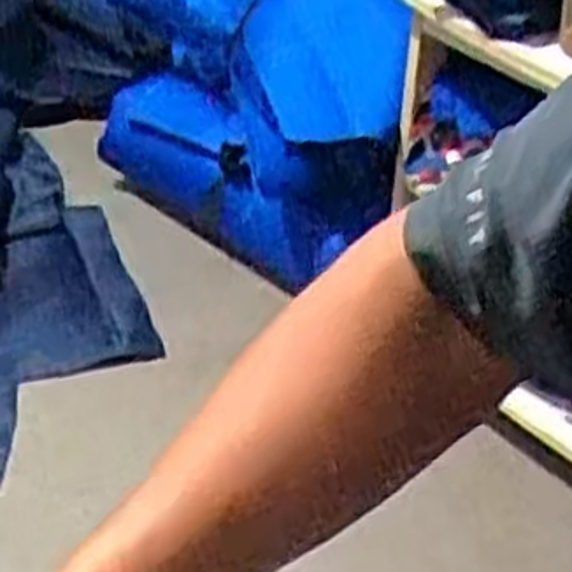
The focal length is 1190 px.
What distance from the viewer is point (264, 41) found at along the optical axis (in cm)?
159.8

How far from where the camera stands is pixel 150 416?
153.7 centimetres

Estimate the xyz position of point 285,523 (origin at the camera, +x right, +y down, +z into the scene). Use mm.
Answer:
(0, 91, 463)

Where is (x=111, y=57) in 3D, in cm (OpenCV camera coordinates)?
(-27.8, -36.4, 187.8)

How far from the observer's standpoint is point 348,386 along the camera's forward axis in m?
0.455

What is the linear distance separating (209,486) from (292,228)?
118.4cm

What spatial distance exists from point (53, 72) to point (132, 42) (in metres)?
0.143

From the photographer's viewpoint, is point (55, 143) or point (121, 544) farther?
point (55, 143)

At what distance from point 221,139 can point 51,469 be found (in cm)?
53.2

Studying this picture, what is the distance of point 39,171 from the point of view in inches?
74.58

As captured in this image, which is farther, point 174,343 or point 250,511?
point 174,343

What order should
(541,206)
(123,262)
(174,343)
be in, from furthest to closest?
(123,262) > (174,343) > (541,206)

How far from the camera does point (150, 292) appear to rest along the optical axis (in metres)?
1.723

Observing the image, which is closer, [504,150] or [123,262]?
[504,150]

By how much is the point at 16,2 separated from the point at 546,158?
6.111 feet

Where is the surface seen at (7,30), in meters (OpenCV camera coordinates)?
(-0.483, -0.443, 2.040)

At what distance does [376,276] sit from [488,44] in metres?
0.770

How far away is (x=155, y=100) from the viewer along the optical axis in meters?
1.754

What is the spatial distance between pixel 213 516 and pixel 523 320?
13.6 centimetres

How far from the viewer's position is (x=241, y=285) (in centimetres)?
178.6

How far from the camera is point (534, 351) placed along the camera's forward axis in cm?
42.6

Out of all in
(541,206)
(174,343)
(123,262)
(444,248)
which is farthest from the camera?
(123,262)

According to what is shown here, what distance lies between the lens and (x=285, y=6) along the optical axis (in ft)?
5.256
